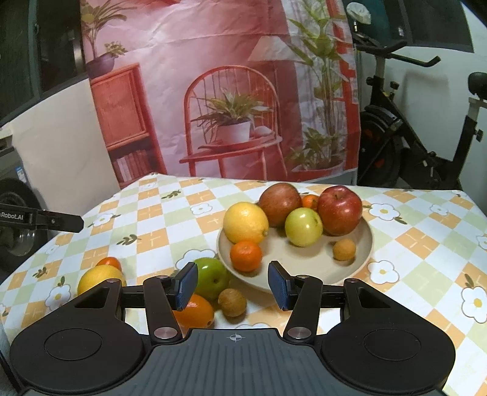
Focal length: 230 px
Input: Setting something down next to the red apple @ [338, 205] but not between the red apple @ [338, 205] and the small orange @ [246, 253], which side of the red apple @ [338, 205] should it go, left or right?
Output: right
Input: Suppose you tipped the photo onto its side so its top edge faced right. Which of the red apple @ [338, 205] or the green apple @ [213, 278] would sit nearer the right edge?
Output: the red apple
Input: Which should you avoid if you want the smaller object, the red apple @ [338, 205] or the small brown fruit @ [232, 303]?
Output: the red apple
